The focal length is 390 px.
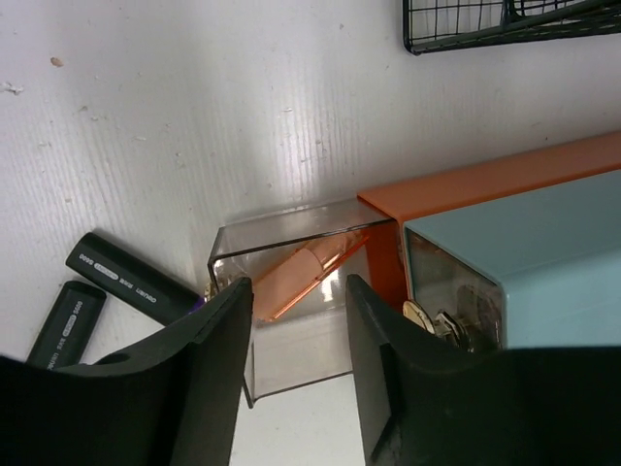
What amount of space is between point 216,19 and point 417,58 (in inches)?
4.55

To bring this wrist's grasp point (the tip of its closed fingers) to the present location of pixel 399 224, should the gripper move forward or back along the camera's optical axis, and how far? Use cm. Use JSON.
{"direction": "forward", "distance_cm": 2.2}

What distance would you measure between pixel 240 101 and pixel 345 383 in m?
0.206

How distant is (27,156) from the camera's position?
0.671ft

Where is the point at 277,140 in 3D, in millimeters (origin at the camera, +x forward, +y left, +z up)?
(224, 20, 56)

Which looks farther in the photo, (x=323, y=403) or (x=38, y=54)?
(x=323, y=403)

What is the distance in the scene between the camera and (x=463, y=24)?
8.74 inches

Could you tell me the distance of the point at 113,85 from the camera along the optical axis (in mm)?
202

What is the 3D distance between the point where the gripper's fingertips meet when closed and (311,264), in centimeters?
8.6

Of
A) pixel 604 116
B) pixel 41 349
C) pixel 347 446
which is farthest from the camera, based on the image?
pixel 347 446

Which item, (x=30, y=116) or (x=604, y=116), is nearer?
(x=30, y=116)

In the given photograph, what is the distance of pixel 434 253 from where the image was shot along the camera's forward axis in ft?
0.462

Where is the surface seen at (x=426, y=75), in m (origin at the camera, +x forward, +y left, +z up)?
(0.228, -0.068, 0.096)

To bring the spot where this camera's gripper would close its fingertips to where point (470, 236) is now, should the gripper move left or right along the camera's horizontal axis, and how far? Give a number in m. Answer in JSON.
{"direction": "right", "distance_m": 0.061}

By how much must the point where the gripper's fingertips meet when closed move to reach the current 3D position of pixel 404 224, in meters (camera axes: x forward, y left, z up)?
(0.017, -0.045, 0.024)

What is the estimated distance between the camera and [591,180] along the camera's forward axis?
16.8 cm

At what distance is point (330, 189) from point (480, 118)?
4.17 inches

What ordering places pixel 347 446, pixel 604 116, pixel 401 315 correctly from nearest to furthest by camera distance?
pixel 401 315
pixel 604 116
pixel 347 446

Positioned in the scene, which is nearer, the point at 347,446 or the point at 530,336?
the point at 530,336

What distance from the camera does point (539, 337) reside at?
109 mm

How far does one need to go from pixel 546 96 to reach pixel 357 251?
158 mm

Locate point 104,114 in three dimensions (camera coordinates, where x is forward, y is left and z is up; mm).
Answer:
(205, 112, 66)

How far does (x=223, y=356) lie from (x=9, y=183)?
181 millimetres

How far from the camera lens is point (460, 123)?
0.788 feet

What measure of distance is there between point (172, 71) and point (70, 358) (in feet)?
0.581

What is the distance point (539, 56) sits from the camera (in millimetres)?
236

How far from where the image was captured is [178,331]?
0.300ft
